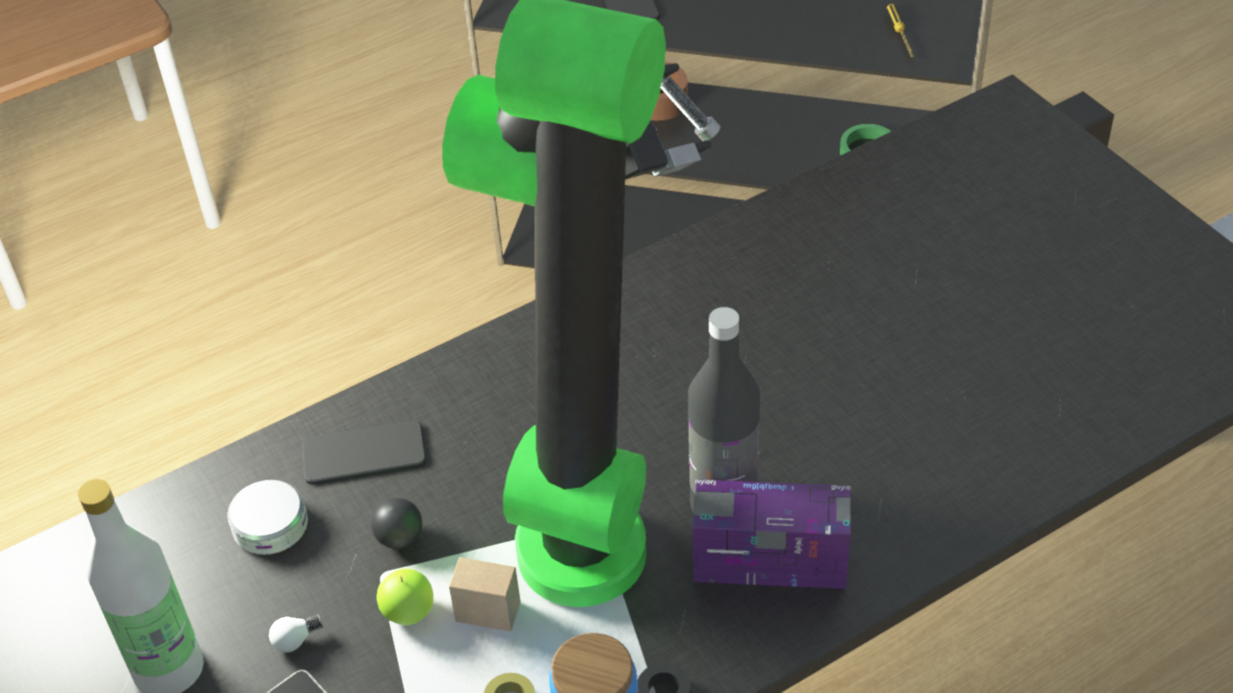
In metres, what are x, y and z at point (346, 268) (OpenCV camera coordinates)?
(-0.494, -0.143, 3.211)

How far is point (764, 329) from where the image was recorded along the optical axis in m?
2.169

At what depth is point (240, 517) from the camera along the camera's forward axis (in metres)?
1.961

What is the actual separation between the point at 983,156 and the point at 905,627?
72.8 centimetres

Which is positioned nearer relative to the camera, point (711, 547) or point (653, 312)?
point (711, 547)

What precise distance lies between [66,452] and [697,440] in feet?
4.817

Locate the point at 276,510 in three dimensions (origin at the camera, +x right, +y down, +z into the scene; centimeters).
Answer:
(-38.0, 18.4, 196.5)

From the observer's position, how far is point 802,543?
184.7 cm

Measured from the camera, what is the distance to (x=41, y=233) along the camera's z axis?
331.2cm

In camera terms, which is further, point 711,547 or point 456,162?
point 711,547

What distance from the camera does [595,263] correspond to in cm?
163.8

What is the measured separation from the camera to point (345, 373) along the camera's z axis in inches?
119.38

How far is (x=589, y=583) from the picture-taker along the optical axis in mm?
1878

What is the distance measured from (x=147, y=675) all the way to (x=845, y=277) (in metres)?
0.974

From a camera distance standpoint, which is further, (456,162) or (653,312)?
(653,312)

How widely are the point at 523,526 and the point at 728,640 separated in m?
0.249

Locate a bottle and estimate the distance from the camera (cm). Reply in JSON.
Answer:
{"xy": [723, 410], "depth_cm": 182.3}

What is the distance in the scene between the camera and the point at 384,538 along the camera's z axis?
1.932 metres
